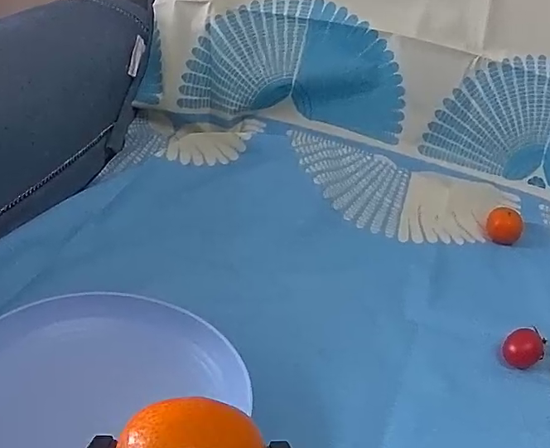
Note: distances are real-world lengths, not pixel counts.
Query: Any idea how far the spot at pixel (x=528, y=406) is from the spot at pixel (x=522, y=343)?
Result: 4.9 cm.
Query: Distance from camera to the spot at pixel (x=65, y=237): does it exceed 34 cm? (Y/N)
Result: Y.
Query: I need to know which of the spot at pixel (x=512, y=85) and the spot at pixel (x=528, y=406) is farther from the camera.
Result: The spot at pixel (x=512, y=85).
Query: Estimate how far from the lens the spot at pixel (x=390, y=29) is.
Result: 64.3 cm.
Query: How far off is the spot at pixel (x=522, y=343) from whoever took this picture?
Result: 42.6 cm.
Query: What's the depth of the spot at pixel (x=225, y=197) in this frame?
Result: 58.3 cm.
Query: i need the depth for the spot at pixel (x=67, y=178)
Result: 59.3 cm.
